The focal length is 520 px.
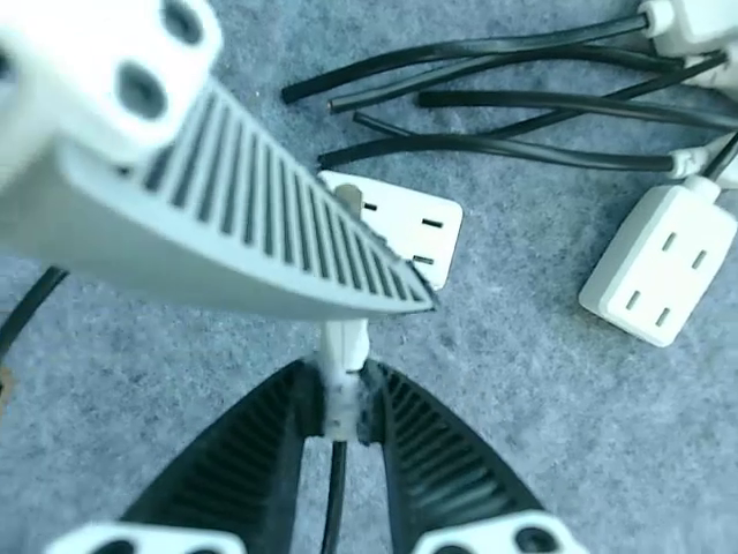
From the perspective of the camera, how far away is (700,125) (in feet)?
0.606

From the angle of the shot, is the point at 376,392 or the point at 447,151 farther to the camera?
the point at 447,151

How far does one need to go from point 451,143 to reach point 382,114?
0.097 feet

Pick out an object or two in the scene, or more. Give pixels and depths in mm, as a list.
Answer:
- white outlet block [405, 225]: 171 mm
- white two-prong plug [344, 346]: 118 mm

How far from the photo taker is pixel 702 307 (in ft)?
0.650

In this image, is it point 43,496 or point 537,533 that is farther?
point 43,496

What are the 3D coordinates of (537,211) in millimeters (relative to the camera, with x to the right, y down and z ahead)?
(57, -25, 194)

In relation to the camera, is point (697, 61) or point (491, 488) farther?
point (697, 61)

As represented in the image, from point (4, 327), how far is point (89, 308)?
0.028m

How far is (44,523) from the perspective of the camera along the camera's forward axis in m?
0.180

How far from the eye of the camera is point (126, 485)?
0.599ft

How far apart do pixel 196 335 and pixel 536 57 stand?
159 mm

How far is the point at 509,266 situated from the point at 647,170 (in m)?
0.057

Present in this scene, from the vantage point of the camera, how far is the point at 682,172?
0.187m

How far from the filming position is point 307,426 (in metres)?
0.113

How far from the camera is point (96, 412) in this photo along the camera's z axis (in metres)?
0.182

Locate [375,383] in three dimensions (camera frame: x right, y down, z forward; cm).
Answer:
(-0.2, 2.4, 11.9)

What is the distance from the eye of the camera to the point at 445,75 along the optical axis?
184 mm
